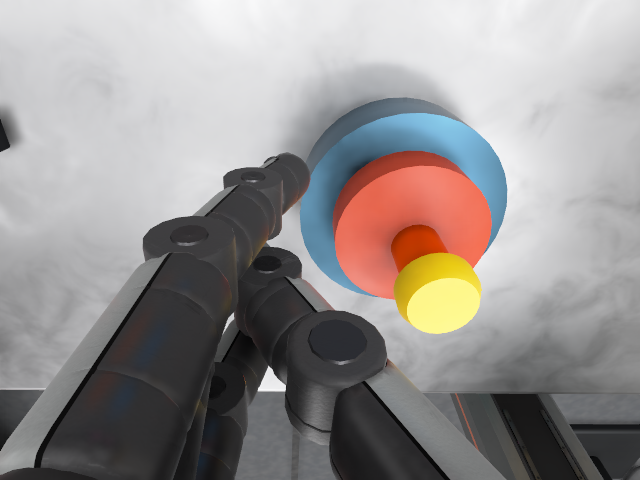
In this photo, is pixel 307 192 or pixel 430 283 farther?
pixel 307 192

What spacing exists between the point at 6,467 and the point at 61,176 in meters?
0.35

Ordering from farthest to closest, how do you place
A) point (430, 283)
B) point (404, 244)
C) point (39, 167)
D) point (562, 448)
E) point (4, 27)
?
point (562, 448), point (39, 167), point (4, 27), point (404, 244), point (430, 283)

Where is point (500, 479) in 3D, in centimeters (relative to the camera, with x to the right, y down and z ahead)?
(2.9, 3.8, 6.2)

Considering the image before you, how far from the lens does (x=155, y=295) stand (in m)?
0.06

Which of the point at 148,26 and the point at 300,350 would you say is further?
the point at 148,26

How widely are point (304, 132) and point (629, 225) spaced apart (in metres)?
0.32

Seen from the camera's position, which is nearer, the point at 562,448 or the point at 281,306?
the point at 281,306

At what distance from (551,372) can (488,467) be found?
50.5 cm

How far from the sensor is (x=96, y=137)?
31.1 cm

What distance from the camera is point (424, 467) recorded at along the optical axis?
6.2 centimetres

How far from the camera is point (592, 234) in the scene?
0.38m

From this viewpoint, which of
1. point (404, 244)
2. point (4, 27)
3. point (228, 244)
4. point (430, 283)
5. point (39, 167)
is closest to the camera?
point (228, 244)

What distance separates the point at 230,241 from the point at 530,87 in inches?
12.32

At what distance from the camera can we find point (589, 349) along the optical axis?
1.508 feet

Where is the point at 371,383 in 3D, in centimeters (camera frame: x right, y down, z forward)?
(1.0, 2.7, 7.4)

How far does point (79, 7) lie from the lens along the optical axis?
0.869 ft

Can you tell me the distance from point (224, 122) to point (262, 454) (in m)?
2.03

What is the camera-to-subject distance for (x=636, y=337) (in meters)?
0.45

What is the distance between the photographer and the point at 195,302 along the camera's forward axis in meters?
0.06

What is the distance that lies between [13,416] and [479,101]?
2257 mm

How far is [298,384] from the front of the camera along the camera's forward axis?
0.08 m

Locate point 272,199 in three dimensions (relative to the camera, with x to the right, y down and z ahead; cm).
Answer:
(-1.3, -1.1, 10.3)
